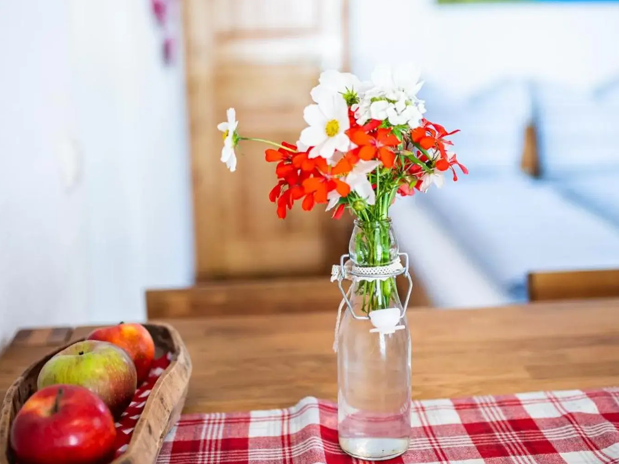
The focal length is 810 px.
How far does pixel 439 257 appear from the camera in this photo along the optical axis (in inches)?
97.4

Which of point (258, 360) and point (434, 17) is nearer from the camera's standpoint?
point (258, 360)

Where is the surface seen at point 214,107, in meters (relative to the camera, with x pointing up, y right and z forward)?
(0.57, -0.44, 3.74)

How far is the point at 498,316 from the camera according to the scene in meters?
1.36

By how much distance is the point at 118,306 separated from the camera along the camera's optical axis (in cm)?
227

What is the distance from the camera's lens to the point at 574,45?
3.84 meters

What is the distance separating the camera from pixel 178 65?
141 inches

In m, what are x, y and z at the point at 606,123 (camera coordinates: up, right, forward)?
(0.48, 1.31, 3.53)

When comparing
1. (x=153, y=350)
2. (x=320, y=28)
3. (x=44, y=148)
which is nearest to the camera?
(x=153, y=350)

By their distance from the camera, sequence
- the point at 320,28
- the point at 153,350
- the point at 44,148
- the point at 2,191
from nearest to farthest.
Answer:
the point at 153,350, the point at 2,191, the point at 44,148, the point at 320,28

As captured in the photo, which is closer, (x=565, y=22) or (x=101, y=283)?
(x=101, y=283)

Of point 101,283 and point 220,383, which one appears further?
point 101,283

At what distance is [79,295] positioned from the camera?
177 cm

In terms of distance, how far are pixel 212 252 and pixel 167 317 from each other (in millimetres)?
2293

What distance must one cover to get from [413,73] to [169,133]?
2.56 meters

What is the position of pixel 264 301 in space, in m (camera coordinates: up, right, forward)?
(-0.14, -0.09, 1.68)

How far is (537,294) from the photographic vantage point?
1.63 meters

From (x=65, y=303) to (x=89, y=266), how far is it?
250mm

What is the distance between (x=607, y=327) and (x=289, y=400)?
56cm

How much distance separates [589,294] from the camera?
164cm

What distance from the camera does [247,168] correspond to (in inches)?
150

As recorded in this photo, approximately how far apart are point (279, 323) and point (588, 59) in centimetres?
303

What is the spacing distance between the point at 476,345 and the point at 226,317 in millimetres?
473
